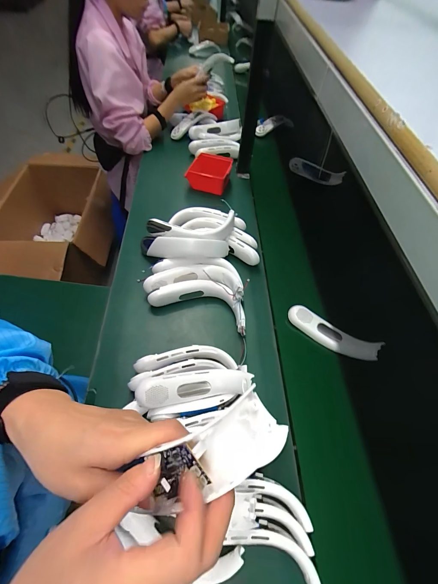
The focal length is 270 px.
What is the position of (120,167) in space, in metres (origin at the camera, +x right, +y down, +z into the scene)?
(-0.422, -0.535, 1.146)

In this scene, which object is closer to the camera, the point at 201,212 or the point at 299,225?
the point at 201,212

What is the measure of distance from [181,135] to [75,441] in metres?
1.08

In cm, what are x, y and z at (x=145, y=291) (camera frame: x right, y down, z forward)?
(-16.9, 0.0, 62.0)

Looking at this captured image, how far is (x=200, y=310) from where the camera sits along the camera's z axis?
63.1cm

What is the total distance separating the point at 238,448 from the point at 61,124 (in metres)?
1.48

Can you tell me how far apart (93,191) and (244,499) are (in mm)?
1477

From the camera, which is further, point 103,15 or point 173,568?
point 103,15

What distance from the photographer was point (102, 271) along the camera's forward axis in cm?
135.2

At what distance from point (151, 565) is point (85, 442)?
88 mm

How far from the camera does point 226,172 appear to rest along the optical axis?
32.93 inches

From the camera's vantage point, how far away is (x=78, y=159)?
4.594 feet

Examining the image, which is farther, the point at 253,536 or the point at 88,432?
the point at 253,536

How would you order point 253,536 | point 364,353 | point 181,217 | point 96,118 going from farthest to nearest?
point 96,118 → point 181,217 → point 364,353 → point 253,536

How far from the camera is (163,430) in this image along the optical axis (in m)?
0.20

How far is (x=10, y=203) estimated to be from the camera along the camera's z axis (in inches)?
62.82

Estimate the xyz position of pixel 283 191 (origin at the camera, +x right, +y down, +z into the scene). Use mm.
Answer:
(260, -407, 1086)

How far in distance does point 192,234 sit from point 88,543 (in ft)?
1.84

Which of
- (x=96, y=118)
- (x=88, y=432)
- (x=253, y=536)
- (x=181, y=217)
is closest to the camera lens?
(x=88, y=432)

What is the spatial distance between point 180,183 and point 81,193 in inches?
31.30

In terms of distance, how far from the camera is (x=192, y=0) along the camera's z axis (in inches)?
57.93

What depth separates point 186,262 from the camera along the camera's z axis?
64.9cm

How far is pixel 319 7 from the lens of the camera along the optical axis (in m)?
0.52
